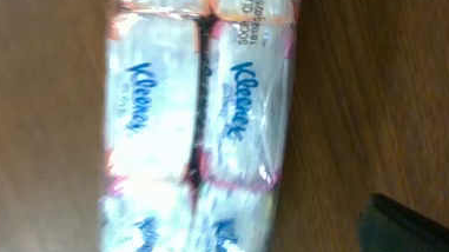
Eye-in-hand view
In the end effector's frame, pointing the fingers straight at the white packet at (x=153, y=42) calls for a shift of 5 mm left and 30 mm up.
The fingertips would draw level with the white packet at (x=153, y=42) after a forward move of 44 mm.
